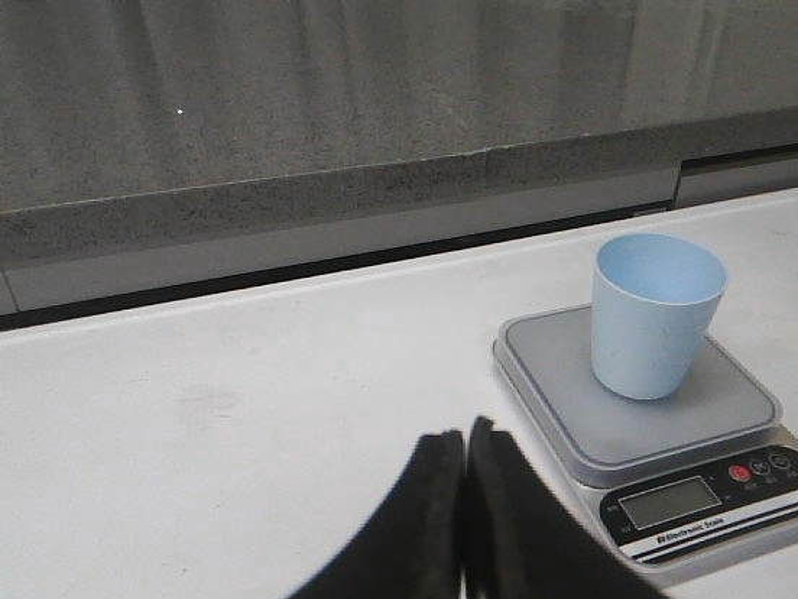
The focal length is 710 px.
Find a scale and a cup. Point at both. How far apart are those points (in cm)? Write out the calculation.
Scale: at (691, 481), depth ≈ 41.1 cm
Cup: at (659, 282), depth ≈ 44.2 cm
Gap in the image plane ≈ 11.6 cm
Depth gap = 44.2 - 41.1 = 3.1 cm
Straight-line distance = √(gap in the image plane² + depth gap²) = √(11.6² + 3.1²) = 12.0 cm
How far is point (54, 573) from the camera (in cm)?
37.3
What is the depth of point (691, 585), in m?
0.377
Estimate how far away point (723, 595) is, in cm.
37.3
